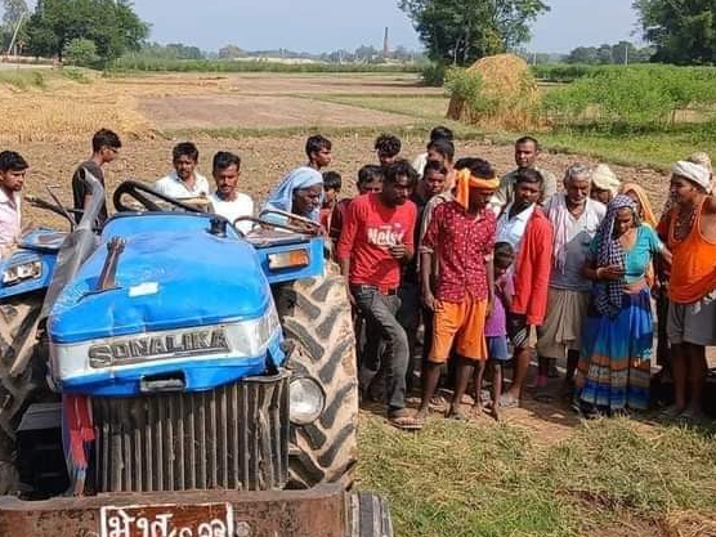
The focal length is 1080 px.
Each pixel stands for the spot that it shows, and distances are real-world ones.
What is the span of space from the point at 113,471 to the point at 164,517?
414 millimetres

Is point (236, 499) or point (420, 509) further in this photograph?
point (420, 509)

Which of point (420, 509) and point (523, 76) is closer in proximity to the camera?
point (420, 509)

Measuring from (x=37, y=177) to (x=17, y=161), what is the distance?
40.7 ft

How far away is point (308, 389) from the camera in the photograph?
4.27 meters

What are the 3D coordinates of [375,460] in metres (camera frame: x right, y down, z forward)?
(0.09, 1.08, 6.15)

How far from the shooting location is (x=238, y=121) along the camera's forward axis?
108 feet

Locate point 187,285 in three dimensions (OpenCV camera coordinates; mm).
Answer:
(-598, 58, 3757)

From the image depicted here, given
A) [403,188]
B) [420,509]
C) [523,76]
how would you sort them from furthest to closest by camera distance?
[523,76] > [403,188] > [420,509]

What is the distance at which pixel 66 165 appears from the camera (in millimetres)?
20593

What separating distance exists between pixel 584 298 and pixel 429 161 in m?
1.38

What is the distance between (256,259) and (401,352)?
2.62 m

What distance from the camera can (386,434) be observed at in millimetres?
6590

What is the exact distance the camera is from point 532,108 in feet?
102

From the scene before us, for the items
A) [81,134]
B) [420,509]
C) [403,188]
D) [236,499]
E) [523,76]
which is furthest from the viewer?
[523,76]

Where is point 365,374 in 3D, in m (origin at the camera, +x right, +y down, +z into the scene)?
(0.04, 0.71, 7.37)

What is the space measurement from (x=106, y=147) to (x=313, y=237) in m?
2.37

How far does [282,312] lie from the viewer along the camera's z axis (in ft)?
17.4

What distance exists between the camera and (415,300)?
7353 millimetres

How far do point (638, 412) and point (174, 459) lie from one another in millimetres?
4340

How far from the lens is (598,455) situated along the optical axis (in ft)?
21.2

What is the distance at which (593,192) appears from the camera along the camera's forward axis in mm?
7753

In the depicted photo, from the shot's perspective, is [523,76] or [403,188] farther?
[523,76]
